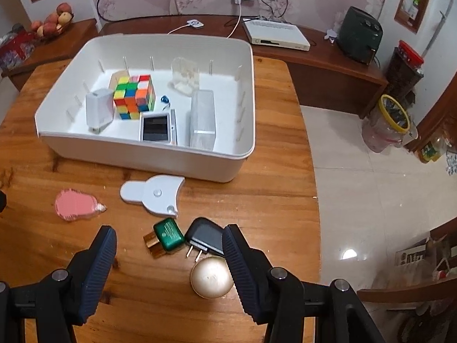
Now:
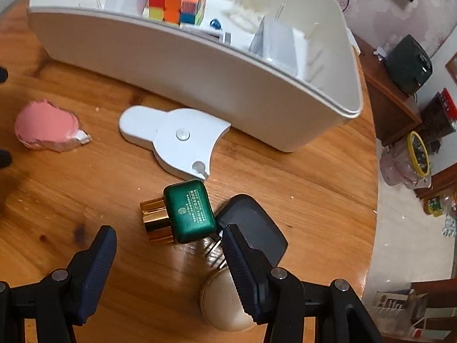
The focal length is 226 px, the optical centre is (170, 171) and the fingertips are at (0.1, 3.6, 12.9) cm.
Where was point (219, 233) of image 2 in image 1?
[189, 242]
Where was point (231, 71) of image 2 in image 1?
[173, 154]
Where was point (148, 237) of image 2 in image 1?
[151, 254]
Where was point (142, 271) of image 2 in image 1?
[153, 275]
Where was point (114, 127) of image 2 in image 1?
[118, 197]
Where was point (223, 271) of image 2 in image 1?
[199, 263]
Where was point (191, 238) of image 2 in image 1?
[172, 248]
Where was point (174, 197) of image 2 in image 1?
[159, 229]
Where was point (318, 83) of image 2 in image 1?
[243, 123]
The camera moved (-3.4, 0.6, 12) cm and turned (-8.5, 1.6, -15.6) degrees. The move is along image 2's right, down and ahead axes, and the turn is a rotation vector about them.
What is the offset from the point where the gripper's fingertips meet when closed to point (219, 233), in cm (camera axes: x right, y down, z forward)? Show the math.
In image 1: (189, 242)
Lens distortion: small
Corrected for the turn = (189, 242) rotated by (8.5, -1.6, 15.6) degrees = (168, 208)
Parallax in x = 168 - 219 = -51 px
Pixels from centre = 168 - 170 = -2 px
Depth = (focal length * move right - pixels from centre * move ahead) / parallax = (226 * (-3.4) - (-2) * 12) / (-51) = (-768.4 - (-24)) / (-51) = -744.4 / (-51) = 14.6 cm
Right of the camera: about 3.3 cm
Down from the camera: about 4.2 cm
From the fingertips = (right, down, depth) - fingertips = (3.3, 4.2, 14.6) - (0.1, 3.6, 12.9) = (3.2, 0.6, 1.7) cm
Between the fingers? maybe
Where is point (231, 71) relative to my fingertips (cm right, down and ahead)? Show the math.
In image 1: (173, 154)
Lens distortion: too large to triangulate
Depth: about 12.6 cm
Right of the camera: about 3.8 cm
Down from the camera: about -6.2 cm
From the fingertips = (right, down, depth) - fingertips = (3.8, -6.2, 12.6) - (0.1, 3.6, 12.9) = (3.7, -9.8, -0.3) cm
Between the fingers? no
